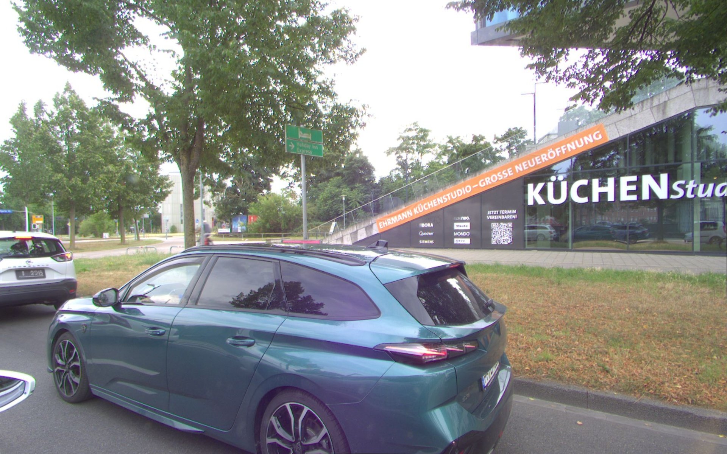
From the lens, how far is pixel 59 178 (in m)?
25.3

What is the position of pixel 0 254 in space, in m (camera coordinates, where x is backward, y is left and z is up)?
(-6.38, 6.24, -0.34)

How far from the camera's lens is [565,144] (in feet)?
53.5

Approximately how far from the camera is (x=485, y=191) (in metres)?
18.4

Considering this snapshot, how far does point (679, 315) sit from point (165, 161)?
11.5m

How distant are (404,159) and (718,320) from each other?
5153 cm

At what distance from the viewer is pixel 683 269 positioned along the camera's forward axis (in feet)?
35.9

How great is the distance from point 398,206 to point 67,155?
25.0 m

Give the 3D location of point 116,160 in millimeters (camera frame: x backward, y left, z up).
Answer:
(-30098, 20064, 5714)

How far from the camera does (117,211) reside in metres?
37.4

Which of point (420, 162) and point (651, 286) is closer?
point (651, 286)

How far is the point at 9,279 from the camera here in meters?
6.45

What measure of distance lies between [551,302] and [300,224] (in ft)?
161

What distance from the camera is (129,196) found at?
34.7 metres

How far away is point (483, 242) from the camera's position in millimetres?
18481

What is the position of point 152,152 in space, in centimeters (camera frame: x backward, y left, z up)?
(-949, 540, 201)

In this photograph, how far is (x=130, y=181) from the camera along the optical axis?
3475 centimetres

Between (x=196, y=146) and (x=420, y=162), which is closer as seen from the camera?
(x=196, y=146)

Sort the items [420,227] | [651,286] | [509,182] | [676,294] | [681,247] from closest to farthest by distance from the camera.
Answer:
[676,294] → [651,286] → [681,247] → [509,182] → [420,227]

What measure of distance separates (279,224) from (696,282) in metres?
50.7

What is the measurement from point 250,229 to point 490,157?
33.8 m

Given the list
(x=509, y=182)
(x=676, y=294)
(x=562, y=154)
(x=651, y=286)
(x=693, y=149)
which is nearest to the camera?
(x=676, y=294)
